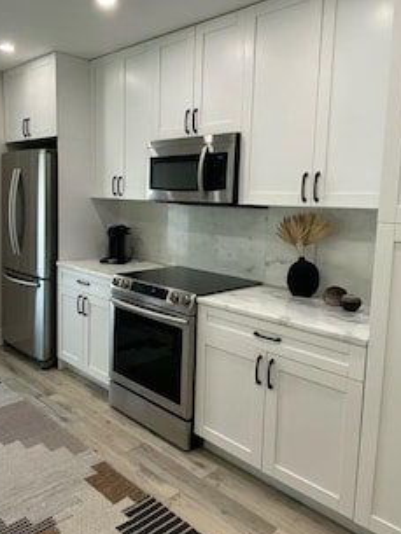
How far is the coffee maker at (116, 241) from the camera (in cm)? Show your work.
Edges: (116, 224), (116, 264)
Physical size ~ 32.3 cm
Size in pixels = 264 - 224 = 40 px
Focal length ~ 460 px
Depth = focal length * physical size / size in pixels = 460 * 32.3 / 40 = 371.4 cm
